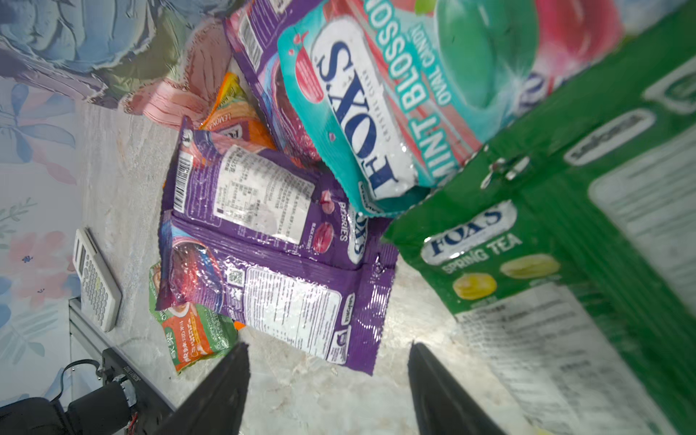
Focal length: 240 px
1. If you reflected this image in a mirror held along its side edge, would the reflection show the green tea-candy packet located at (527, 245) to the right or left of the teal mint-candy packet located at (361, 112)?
left
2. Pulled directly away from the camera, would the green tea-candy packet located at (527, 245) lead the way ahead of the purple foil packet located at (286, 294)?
no
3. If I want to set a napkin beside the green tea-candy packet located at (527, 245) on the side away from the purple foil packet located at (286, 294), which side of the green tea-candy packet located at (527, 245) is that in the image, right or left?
right
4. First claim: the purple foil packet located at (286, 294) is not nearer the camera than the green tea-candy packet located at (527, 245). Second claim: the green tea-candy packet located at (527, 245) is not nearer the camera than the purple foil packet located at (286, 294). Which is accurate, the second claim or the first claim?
the first claim
